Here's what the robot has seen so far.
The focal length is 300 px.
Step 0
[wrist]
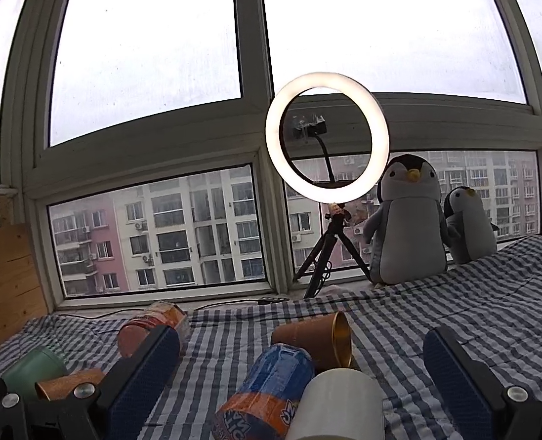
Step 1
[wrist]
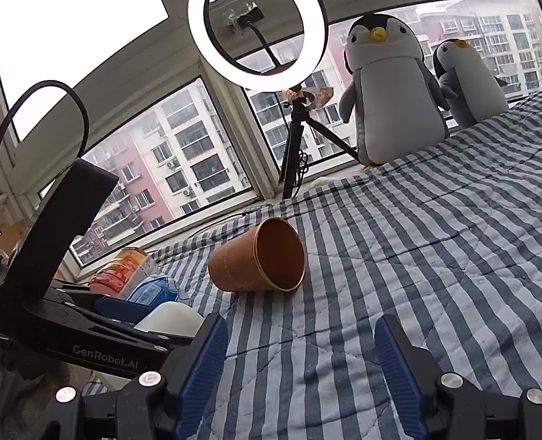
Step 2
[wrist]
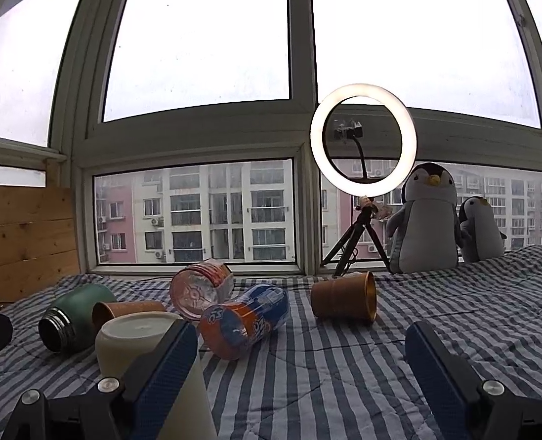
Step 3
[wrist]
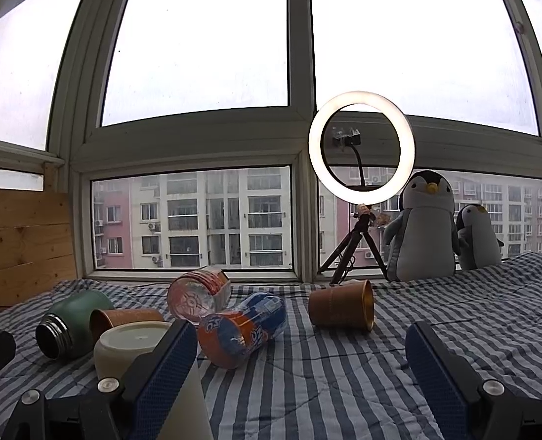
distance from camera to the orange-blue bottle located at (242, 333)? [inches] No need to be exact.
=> 12 in
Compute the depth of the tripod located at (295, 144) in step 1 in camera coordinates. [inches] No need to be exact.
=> 21 in
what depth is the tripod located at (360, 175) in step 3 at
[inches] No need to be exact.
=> 26 in
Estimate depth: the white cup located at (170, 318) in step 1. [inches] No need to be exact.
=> 9 in
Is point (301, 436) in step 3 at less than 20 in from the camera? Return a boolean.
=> true
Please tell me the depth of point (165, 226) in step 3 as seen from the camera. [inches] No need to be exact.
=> 33 in
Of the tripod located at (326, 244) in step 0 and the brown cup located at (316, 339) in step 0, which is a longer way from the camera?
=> the tripod
